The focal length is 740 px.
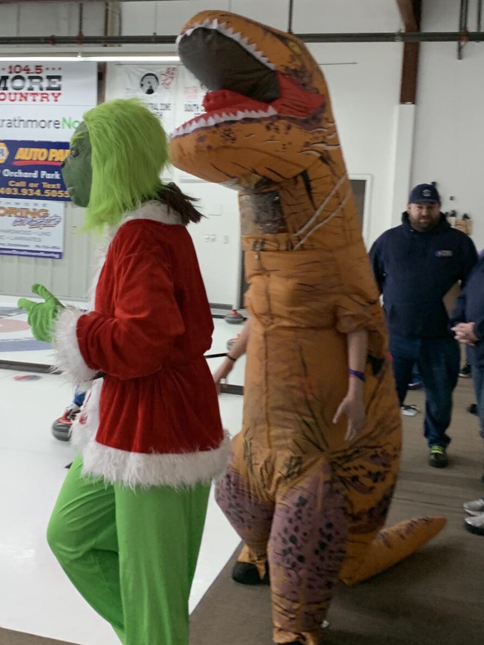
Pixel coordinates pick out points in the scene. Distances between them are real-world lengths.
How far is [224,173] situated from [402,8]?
6.98 metres

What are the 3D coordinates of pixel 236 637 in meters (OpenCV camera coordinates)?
(-0.02, 0.97, 2.36)

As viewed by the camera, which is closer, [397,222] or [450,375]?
[450,375]

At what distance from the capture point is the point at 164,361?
163 centimetres

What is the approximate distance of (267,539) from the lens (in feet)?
8.60

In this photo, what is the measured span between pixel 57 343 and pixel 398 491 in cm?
261

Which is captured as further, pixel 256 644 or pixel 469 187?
pixel 469 187

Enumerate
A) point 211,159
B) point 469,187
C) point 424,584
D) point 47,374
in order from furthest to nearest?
point 469,187 > point 47,374 > point 424,584 > point 211,159

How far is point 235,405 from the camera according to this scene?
5.68 m

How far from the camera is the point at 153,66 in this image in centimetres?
1005

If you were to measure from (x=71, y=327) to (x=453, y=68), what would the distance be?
8.36 m

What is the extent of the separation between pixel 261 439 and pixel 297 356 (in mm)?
287

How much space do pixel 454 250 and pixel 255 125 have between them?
2.30 meters

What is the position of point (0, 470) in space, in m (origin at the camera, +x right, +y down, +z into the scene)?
(-1.31, 0.80, 4.05)

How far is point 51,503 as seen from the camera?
12.0 ft

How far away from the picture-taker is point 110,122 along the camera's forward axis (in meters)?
1.64

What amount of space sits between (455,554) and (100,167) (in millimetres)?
2250

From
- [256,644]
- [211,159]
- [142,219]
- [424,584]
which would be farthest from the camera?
[424,584]

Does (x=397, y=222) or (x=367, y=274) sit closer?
(x=367, y=274)

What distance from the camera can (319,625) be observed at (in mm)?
2264

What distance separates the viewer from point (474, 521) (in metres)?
3.32

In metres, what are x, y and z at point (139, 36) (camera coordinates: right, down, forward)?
(-1.35, -3.75, 9.54)

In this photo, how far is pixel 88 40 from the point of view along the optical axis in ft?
31.7
